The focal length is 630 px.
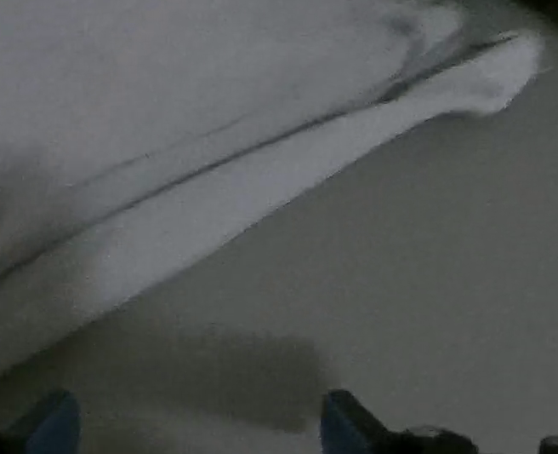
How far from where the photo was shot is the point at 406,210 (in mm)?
228

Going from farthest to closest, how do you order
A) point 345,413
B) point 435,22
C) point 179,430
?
1. point 435,22
2. point 179,430
3. point 345,413

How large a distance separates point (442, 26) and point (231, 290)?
170 millimetres

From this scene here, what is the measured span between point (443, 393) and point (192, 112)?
0.15m

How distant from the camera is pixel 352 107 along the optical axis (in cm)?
26.0

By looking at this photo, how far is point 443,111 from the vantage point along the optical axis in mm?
243

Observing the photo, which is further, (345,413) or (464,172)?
(464,172)

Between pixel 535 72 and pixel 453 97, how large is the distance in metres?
0.07

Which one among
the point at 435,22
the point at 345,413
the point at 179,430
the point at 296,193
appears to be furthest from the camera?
the point at 435,22

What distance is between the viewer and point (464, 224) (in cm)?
22.3

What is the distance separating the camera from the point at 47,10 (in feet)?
1.04

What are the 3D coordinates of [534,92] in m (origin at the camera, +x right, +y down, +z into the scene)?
(0.118, -0.061, 0.270)

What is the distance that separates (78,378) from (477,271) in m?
0.14

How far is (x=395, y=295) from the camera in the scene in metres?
0.20

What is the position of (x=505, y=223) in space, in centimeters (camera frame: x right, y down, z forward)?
(8.3, -0.2, 22.2)

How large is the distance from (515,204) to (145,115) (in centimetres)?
15.4

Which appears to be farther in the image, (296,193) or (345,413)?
(296,193)

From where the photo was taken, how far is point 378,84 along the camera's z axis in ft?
0.87

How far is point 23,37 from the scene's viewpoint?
302 mm

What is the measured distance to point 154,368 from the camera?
0.19 meters

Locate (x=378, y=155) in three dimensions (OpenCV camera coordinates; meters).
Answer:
(0.039, -0.028, 0.246)

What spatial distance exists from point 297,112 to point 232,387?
11.8 centimetres

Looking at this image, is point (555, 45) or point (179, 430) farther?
point (555, 45)
